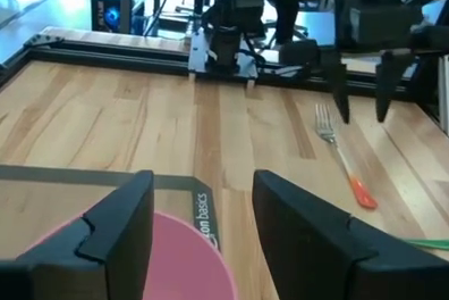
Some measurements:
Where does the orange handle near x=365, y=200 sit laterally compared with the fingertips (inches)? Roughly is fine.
Approximately 9 inches to the right.
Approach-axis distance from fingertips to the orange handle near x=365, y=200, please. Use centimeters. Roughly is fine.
29 centimeters forward.
